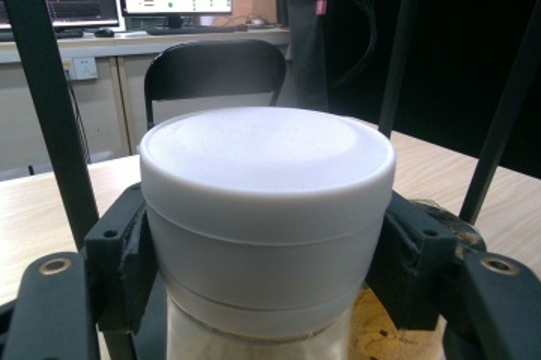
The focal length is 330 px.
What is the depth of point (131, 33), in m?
1.540
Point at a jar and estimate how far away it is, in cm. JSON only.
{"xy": [266, 218], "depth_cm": 5.6}
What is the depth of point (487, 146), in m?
0.212
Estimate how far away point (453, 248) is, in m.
0.068
